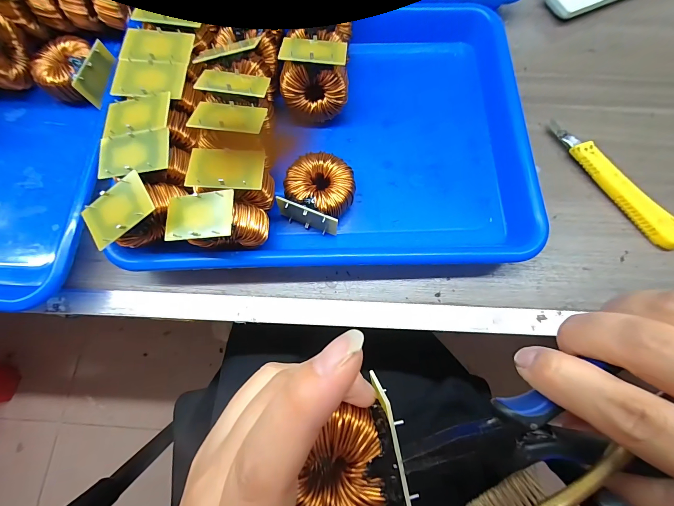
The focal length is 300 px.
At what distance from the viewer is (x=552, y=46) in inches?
12.22

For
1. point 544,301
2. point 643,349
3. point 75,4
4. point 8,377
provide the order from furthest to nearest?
point 8,377
point 75,4
point 544,301
point 643,349

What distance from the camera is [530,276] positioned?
0.808 ft

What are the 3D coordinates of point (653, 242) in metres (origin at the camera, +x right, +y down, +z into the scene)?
(0.260, -0.008, 0.249)

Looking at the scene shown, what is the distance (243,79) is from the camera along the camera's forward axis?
233 mm

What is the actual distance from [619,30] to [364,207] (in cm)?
32.7

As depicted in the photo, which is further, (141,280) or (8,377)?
(8,377)

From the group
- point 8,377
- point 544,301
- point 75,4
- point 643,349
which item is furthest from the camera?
point 8,377

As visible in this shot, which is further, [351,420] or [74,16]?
[74,16]

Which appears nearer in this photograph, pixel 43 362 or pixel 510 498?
pixel 510 498

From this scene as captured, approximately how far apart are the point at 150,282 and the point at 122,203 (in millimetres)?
78

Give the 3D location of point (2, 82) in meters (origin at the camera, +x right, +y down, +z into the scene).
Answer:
(-0.292, -0.149, 0.265)

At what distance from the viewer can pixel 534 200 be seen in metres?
0.235

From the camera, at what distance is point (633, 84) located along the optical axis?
29.3 cm

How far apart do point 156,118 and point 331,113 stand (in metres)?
0.135

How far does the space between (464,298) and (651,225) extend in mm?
165

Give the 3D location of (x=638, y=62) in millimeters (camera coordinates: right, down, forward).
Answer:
(298, -188, 301)

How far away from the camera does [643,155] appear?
0.280 metres

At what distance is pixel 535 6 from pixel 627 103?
0.141 meters

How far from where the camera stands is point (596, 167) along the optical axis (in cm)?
25.8

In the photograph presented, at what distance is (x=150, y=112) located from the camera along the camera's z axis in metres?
0.210

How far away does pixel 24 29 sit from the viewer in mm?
276

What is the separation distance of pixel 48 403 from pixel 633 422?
122.2 centimetres
